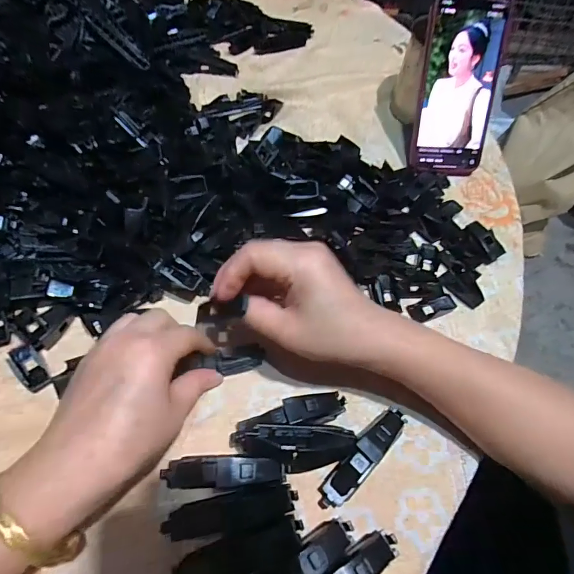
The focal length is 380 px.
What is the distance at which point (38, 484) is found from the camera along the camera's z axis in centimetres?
18.6

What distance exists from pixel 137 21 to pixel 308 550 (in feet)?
1.861

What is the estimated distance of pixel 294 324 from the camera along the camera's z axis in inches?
9.28

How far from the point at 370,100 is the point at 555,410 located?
15.44 inches

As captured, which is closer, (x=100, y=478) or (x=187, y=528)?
(x=100, y=478)

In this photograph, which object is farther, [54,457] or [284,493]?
[284,493]

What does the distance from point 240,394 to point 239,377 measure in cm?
1.3

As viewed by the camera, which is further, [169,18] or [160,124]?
[169,18]

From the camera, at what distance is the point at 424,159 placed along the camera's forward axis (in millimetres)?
409

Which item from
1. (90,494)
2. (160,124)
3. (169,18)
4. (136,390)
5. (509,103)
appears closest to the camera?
(90,494)

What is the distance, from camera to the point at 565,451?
24.1cm

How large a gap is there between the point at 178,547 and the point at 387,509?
0.134m

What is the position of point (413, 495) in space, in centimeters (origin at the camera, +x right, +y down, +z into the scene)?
(8.6, 14.2, 25.4)

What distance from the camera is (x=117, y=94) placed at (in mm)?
412

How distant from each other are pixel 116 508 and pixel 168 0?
58.9 cm

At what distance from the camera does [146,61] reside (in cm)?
45.3

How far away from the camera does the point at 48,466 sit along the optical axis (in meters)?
0.190

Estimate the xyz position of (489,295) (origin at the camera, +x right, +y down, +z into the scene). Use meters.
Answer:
(0.183, 0.008, 0.341)

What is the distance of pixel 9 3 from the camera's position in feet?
1.355

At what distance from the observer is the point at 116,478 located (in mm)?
196

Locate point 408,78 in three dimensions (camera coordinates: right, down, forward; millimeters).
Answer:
(136, -232, 429)

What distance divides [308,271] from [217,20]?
46.0cm

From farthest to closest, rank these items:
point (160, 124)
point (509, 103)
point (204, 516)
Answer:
point (509, 103) → point (160, 124) → point (204, 516)
